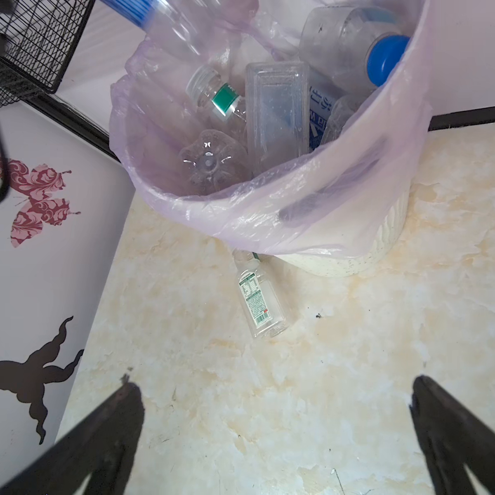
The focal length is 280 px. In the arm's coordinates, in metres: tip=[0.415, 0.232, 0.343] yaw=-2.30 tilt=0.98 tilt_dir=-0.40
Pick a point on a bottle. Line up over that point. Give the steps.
Bottle: at (267, 317)
Spot straight below the gripper: (382, 376)
Error right in the picture ~ -0.137 m
Error up in the picture ~ 0.074 m
Picture right, in the arm's axes = (cos(yaw), sin(yaw)) = (cos(-2.30), sin(-2.30)) = (-0.666, -0.746)
Picture up, in the arm's axes = (-sin(yaw), cos(yaw)) = (0.746, -0.666)
Move = error right * picture right + error up * picture up = -0.137 * (-0.666, -0.746) + 0.074 * (0.746, -0.666) = (0.146, 0.053) m
New position = tip + move = (0.415, 0.232) + (0.146, 0.053) = (0.561, 0.285) m
Distance to move = sqrt(0.146**2 + 0.053**2) = 0.155 m
Lined up before the move (within 0.02 m)? 0.155 >= 0.02, so no
